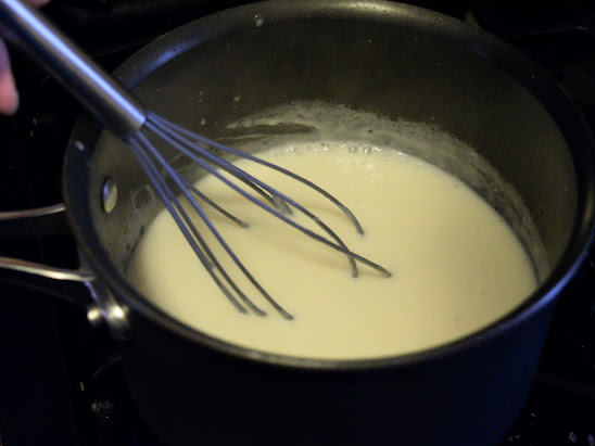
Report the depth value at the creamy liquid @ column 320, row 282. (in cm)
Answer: 42.0
